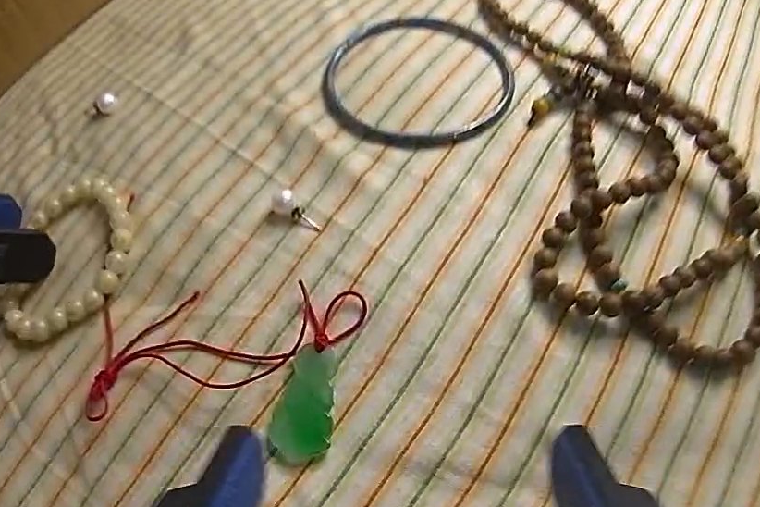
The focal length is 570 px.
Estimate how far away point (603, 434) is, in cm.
13.8
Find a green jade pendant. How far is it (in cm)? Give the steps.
Pixel: (298, 438)
Endpoints: (292, 464), (321, 350)
Size in pixels = √((321 − 292)² + (464 − 350)²) = 118 px
True size ≈ 3.1 cm
Distance from the camera = focal length × true size ÷ size in pixels = 570 × 3.1 ÷ 118 = 15.0 cm
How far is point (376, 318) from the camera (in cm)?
15.7
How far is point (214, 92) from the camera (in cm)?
20.2
